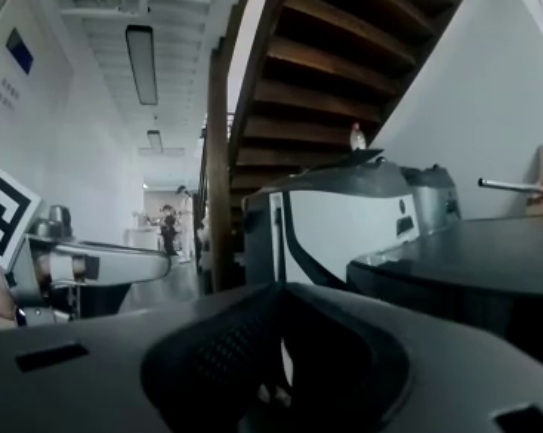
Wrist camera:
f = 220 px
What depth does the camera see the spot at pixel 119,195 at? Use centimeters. 319.2
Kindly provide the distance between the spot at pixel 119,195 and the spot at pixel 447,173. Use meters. 4.057
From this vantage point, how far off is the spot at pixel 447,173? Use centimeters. 110.1
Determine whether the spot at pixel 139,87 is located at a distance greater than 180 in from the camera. No
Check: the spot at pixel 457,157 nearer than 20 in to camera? No
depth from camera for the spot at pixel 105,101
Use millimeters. 2239
